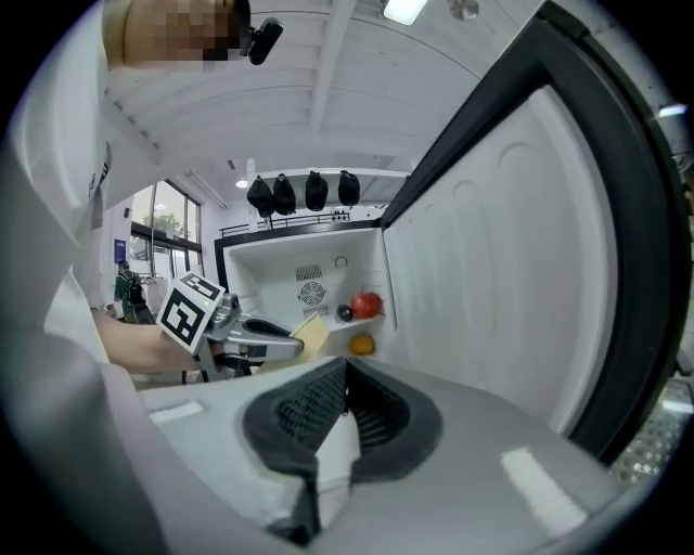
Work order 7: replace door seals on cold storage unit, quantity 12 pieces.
Give me the depth of the orange fruit at pixel (361, 345). In cm, please. Round it. It's 56 cm away.
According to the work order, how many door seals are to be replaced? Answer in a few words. 12 pieces
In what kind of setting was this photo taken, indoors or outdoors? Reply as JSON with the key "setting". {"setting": "indoors"}
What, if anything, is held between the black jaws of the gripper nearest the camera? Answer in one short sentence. The black jaws nearest the camera do not appear to be holding any object.
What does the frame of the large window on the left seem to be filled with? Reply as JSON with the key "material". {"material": "glass"}
Is the spot at pixel (236, 230) or is the spot at pixel (310, 334) the farther one from the camera? The more distant is the spot at pixel (236, 230).
